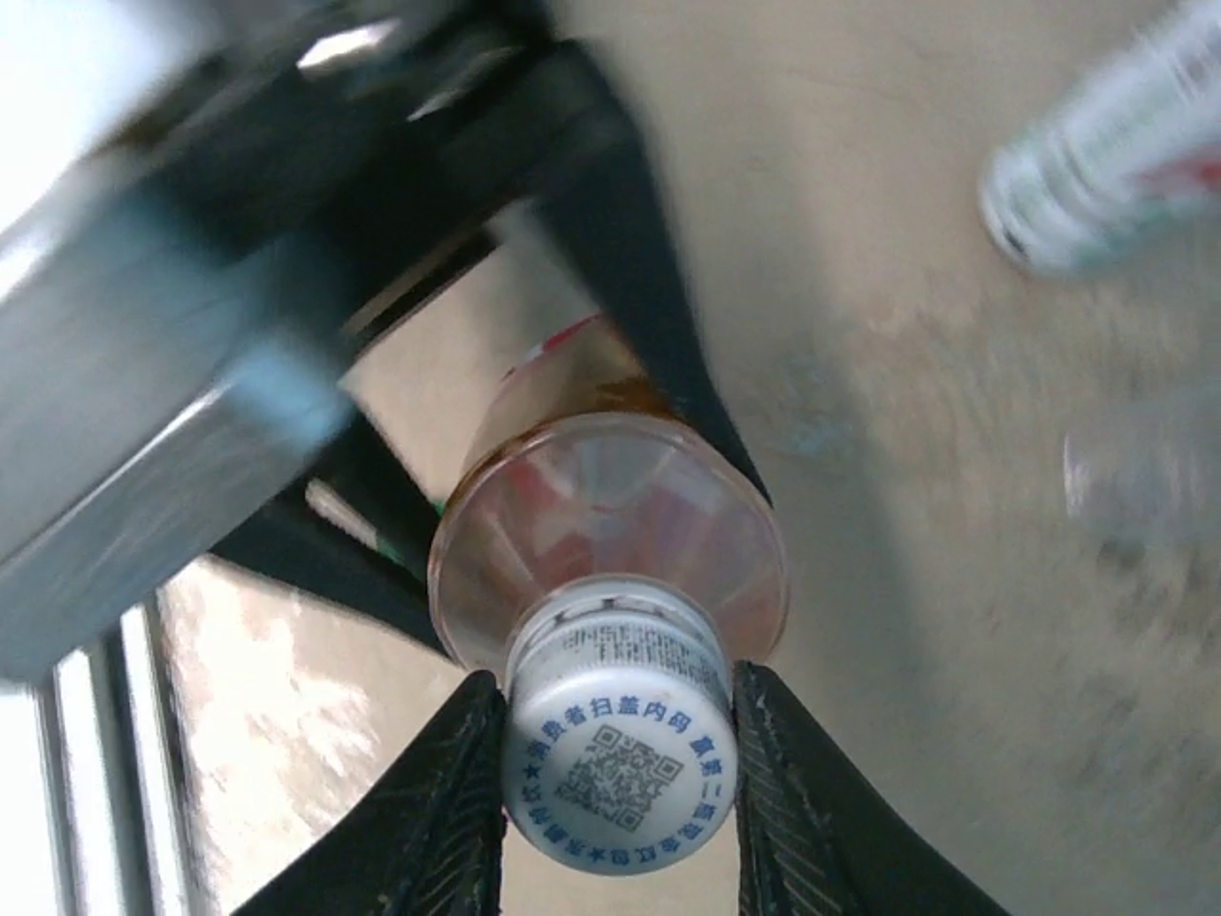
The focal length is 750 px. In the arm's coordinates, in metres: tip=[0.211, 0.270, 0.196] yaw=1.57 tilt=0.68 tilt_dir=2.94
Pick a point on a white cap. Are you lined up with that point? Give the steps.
White cap: pixel (617, 754)
Where the gripper would land if lowered vertically: (622, 708)
Gap right in the image ≈ -0.002 m
Gap up in the image ≈ -0.004 m
Image right, in the arm's axes = (cos(yaw), sin(yaw)) = (cos(1.57), sin(1.57)) = (0.001, 1.000)
Image up, in the arm's axes = (-sin(yaw), cos(yaw)) = (-1.000, 0.001)
Move = gap right × image right + gap up × image up = -0.002 × (0.001, 1.000) + (-0.004) × (-1.000, 0.001) = (0.004, -0.002) m
Goal = tip + move = (0.211, 0.270) + (0.004, -0.002) = (0.215, 0.268) m
Distance to move = √(0.004² + (-0.002)²) = 0.004 m
Lined up (within 0.02 m)? 0.004 < 0.02, so yes
